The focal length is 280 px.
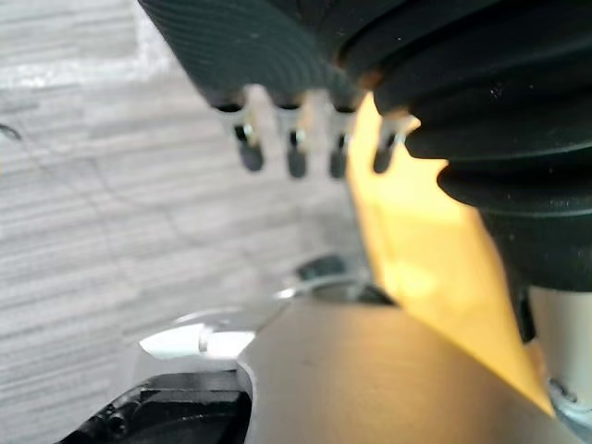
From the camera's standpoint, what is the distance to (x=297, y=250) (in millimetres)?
568

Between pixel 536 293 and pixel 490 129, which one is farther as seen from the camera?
pixel 536 293

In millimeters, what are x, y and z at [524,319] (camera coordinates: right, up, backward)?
(121, -48, -154)

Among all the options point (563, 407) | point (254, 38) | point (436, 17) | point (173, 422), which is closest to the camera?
point (436, 17)

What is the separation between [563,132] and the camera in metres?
0.064

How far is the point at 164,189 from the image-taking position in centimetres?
55.0

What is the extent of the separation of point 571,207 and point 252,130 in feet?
0.492

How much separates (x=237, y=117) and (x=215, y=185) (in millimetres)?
441

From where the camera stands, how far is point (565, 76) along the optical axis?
0.061m

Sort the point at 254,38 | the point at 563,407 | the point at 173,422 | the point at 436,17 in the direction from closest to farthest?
the point at 436,17 < the point at 254,38 < the point at 173,422 < the point at 563,407

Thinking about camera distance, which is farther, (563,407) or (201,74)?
(563,407)

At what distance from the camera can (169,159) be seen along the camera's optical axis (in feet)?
1.839

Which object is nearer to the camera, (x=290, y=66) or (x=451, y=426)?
(x=451, y=426)

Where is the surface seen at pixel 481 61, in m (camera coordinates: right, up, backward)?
(0.043, 0.042, -0.068)

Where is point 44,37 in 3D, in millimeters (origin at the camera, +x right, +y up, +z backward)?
(-535, 401, -558)

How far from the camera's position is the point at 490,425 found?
0.082 m

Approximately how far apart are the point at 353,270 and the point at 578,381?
410 millimetres

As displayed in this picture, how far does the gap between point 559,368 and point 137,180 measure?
25.16 inches

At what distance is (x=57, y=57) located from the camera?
55.6 cm

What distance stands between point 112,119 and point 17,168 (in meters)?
0.192

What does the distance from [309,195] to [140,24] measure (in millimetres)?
519

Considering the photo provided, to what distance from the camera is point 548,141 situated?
67 mm

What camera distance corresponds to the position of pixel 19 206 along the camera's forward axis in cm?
50.6
